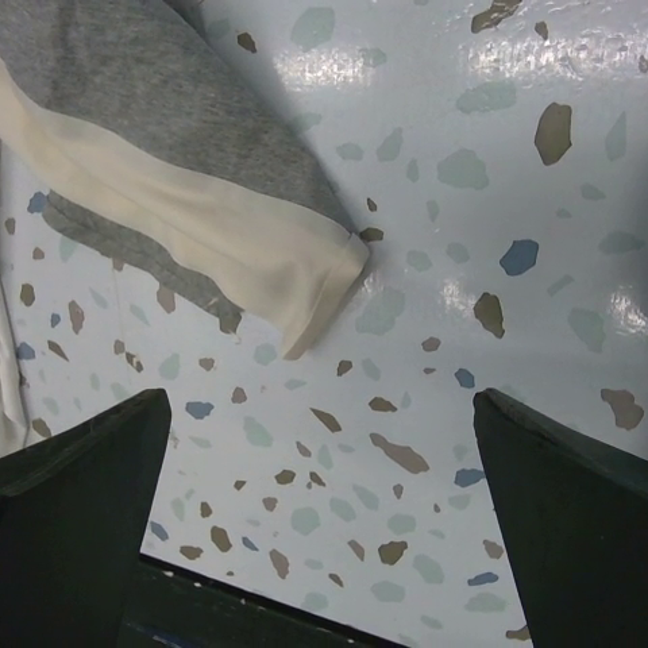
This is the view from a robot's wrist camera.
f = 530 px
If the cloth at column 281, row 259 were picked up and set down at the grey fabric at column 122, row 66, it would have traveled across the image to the left.
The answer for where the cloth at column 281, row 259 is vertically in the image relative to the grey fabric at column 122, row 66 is down.
